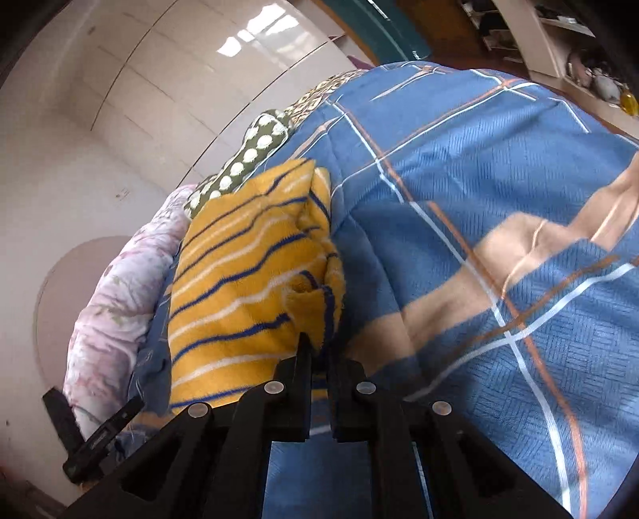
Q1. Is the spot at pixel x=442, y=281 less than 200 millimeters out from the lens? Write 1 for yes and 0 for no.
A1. 1

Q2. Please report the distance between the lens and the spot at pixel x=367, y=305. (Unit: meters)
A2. It's about 0.135 meters away.

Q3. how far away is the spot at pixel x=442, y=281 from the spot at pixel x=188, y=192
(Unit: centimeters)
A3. The distance is about 133.7 centimeters.

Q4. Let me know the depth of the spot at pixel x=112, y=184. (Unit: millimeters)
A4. Close to 1510 millimeters.

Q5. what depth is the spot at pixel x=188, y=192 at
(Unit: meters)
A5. 1.133 meters or so.

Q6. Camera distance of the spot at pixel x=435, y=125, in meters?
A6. It's 0.176 meters away.

